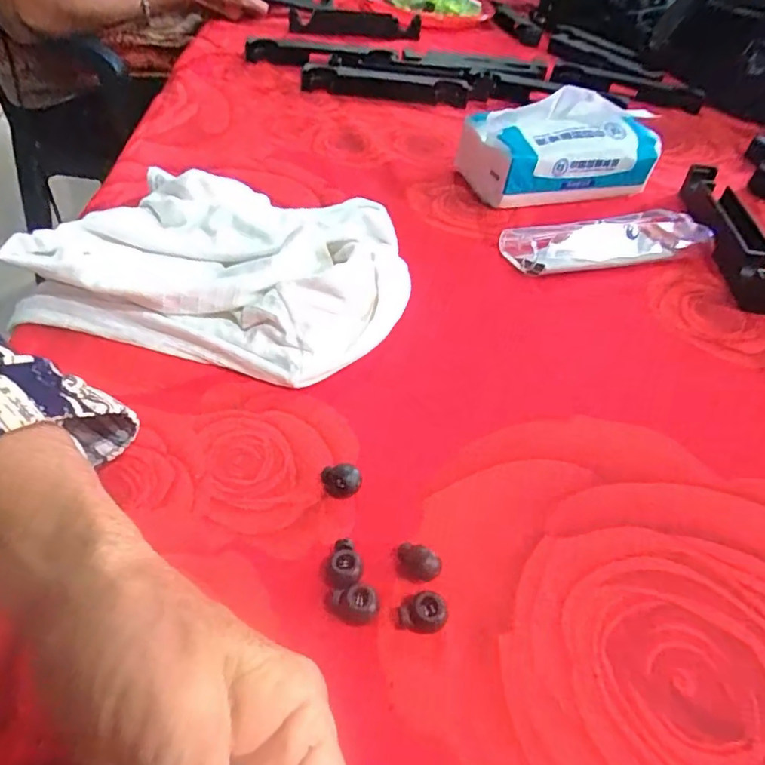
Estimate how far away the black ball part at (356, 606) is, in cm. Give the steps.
Edges: (327, 604), (379, 604)
Actual span: about 2.1 cm
Span in the image = 379 - 327 = 52 px
Focal length: about 540 px
Depth = focal length * actual span / span in the image = 540 * 2.1 / 52 = 21.8 cm
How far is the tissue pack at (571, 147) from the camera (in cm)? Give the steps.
Edges: (454, 157), (659, 136)
Actual span: about 18.6 cm
Span in the image = sqrt((659 - 454)^2 + (157 - 136)^2) = 206 px
Depth = focal length * actual span / span in the image = 540 * 18.6 / 206 = 48.8 cm
